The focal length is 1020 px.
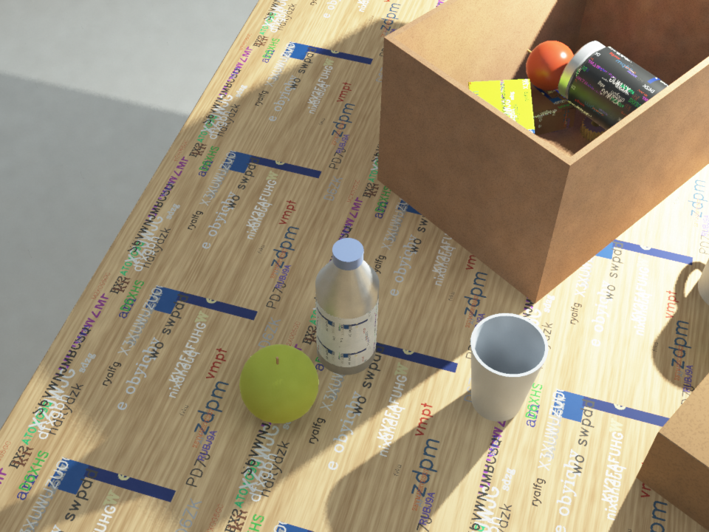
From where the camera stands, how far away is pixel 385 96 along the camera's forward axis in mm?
1160

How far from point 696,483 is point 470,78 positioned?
1.859ft

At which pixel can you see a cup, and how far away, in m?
(506, 355), 1.055 m

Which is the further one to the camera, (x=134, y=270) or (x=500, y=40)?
(x=500, y=40)

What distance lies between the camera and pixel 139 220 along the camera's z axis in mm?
1222

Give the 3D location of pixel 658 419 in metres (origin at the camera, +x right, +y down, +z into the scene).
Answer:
(0.315, 0.159, 1.059)

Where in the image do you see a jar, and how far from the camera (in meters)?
[606, 84], 1.160 meters

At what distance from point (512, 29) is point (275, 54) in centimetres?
34.2

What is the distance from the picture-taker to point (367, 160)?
4.240 ft

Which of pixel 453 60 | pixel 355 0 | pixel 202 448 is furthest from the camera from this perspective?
pixel 355 0

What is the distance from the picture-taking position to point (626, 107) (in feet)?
3.769

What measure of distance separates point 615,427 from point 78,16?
2.026 m

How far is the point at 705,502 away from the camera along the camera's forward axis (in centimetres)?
95.8

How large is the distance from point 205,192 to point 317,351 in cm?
28.2

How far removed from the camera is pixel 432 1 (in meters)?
1.503

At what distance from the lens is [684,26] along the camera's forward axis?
1.262 meters

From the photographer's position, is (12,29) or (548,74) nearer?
(548,74)

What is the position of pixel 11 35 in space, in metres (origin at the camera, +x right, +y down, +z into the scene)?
(-0.867, -0.583, 2.579)

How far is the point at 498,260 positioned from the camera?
1.163 metres
